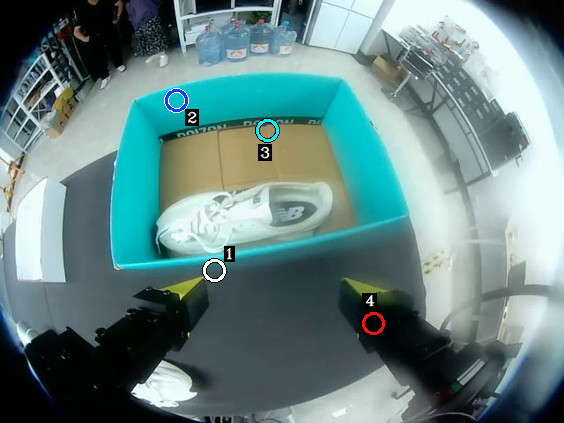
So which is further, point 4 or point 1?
point 1
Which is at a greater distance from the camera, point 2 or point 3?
point 3
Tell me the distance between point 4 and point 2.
15.3 inches
